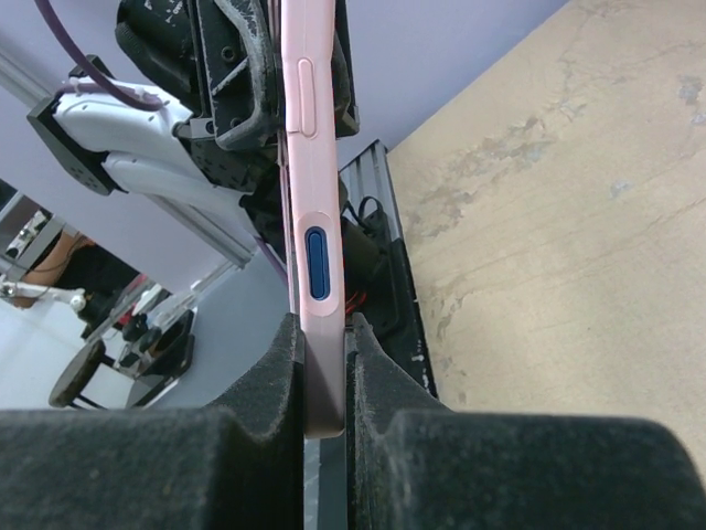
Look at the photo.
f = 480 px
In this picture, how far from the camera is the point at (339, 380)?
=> Around 4.7in.
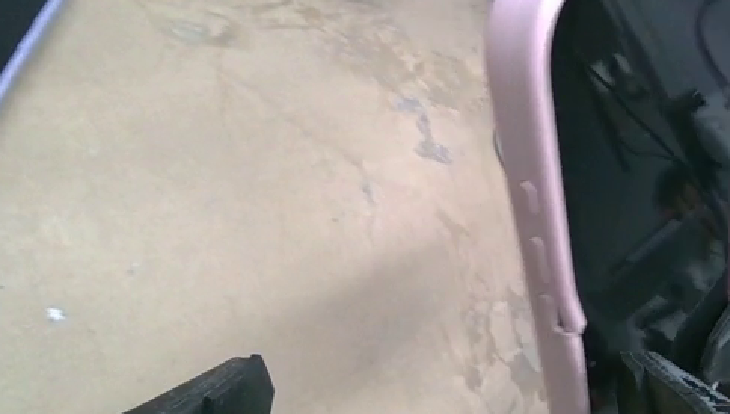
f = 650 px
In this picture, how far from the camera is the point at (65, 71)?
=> Around 13.1in.
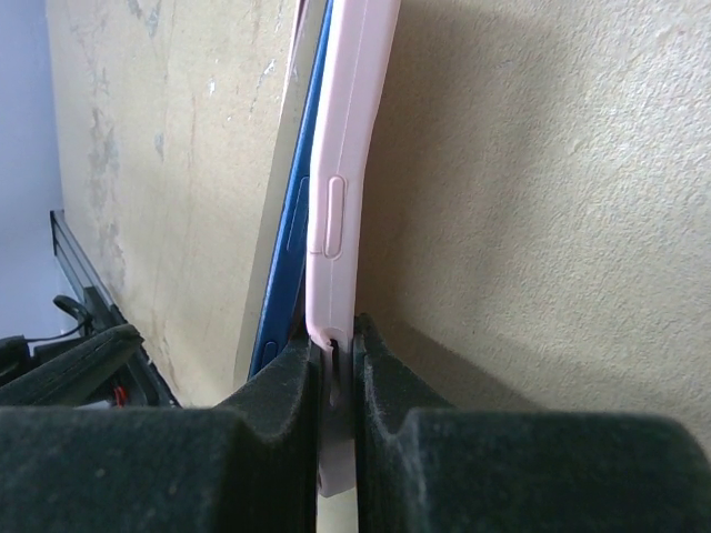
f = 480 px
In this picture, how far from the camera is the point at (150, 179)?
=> Around 12.6in.
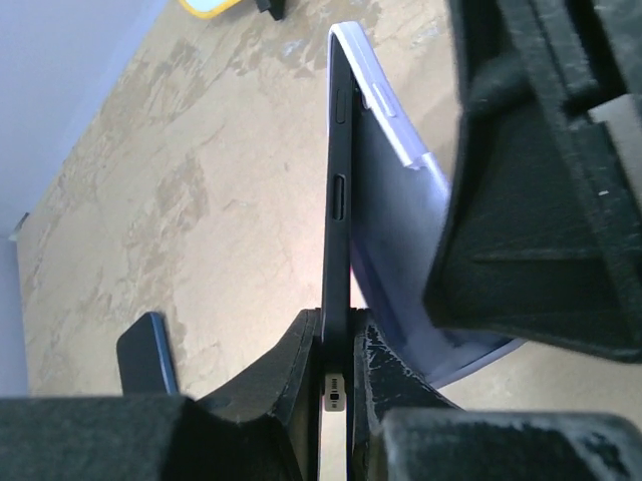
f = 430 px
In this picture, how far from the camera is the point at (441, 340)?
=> Around 6.1in.
